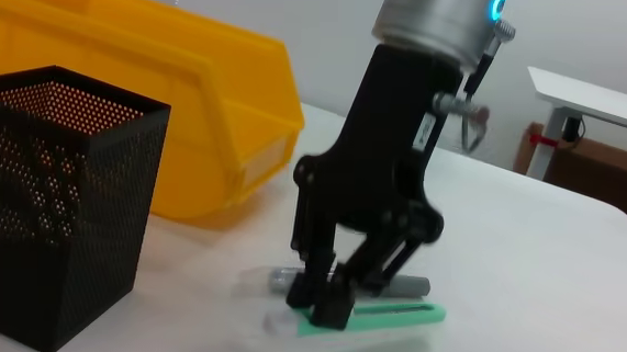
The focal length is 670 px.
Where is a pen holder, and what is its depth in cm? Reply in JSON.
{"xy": [57, 199], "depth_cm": 28.7}
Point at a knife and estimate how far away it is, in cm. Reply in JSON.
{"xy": [399, 316], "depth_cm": 38.5}
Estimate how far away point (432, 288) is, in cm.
45.7
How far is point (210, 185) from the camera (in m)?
0.432
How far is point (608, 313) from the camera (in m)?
0.491
